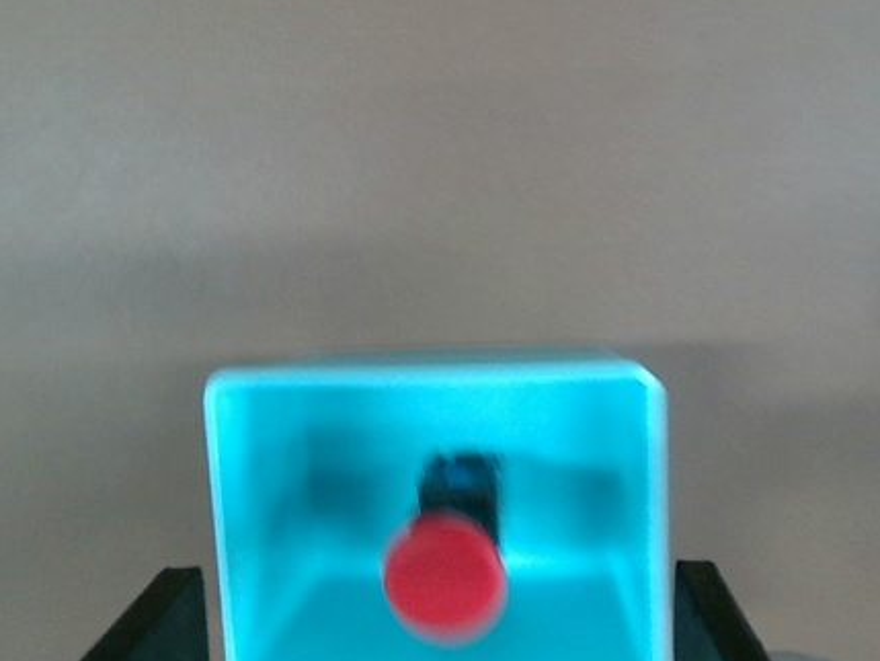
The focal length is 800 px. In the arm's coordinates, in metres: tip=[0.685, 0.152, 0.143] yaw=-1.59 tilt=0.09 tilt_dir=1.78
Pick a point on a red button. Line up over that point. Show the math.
Red button: pixel (444, 575)
Going straight down, the gripper lands at: (503, 397)
Error right in the picture ≈ -0.012 m
Error up in the picture ≈ -0.036 m
Picture right, in the arm's axes = (cos(yaw), sin(yaw)) = (cos(-1.59), sin(-1.59)) = (-0.019, -1.000)
Picture up, in the arm's axes = (-sin(yaw), cos(yaw)) = (1.000, -0.019)
Move = error right × picture right + error up × picture up = -0.012 × (-0.019, -1.000) + (-0.036) × (1.000, -0.019) = (-0.036, 0.013) m
Target = tip + move = (0.685, 0.152) + (-0.036, 0.013) = (0.649, 0.165) m
Length of the move = √((-0.036)² + 0.013²) = 0.038 m
Lined up before the move (within 0.02 m)? 0.038 ≥ 0.02, so no
